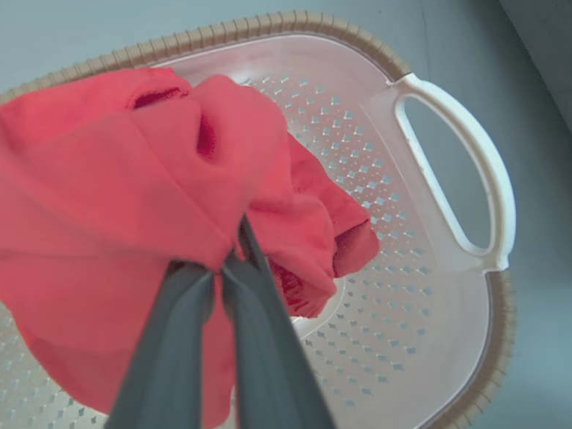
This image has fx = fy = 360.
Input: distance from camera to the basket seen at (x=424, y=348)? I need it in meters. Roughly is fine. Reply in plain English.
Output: By my estimate, the basket seen at (x=424, y=348) is 0.23 m from the camera.
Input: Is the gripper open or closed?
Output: The gripper is closed, pinching the red fabric.
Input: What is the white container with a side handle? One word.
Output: Basket
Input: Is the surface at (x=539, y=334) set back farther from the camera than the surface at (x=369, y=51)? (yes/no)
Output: Yes.
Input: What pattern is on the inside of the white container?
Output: Rows of small holes
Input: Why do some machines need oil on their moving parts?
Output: Oil reduces friction and wear between the parts.
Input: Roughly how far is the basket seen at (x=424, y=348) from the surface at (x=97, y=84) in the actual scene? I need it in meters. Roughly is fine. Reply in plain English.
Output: The distance of the basket seen at (x=424, y=348) from the surface at (x=97, y=84) is about 0.23 m.
